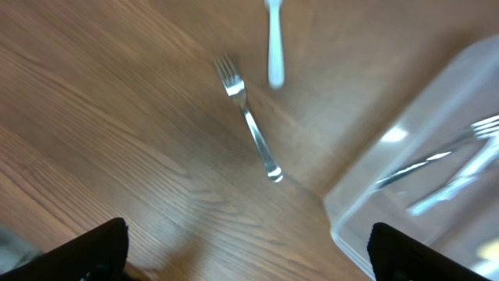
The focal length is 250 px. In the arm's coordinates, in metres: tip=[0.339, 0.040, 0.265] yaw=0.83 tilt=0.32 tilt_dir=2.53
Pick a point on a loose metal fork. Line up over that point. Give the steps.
Loose metal fork: pixel (253, 128)
Spot straight below the gripper: (258, 138)
Gap right in the image ≈ -0.008 m
Gap up in the image ≈ 0.015 m
Image right, in the arm's axes = (cos(yaw), sin(yaw)) = (cos(0.83), sin(0.83)) = (0.675, 0.738)
Image up, in the arm's axes = (-sin(yaw), cos(yaw)) = (-0.738, 0.675)
Move = gap right * image right + gap up * image up = -0.008 * (0.675, 0.738) + 0.015 * (-0.738, 0.675) = (-0.016, 0.004) m
Goal = tip + move = (0.339, 0.040) + (-0.016, 0.004) = (0.323, 0.044) m
Distance to move = sqrt((-0.016)^2 + 0.004^2) = 0.016 m
Already lined up (within 0.02 m)? 0.016 < 0.02, so yes
